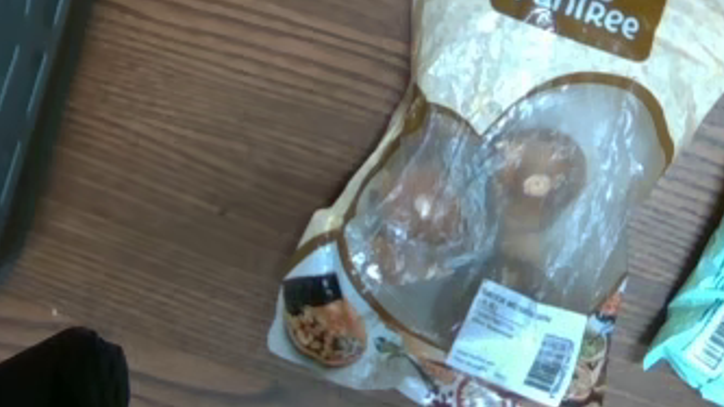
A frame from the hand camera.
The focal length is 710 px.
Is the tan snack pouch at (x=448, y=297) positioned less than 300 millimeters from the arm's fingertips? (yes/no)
yes
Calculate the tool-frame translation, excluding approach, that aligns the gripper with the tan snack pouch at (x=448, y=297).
left 2 millimeters; down 116 millimeters
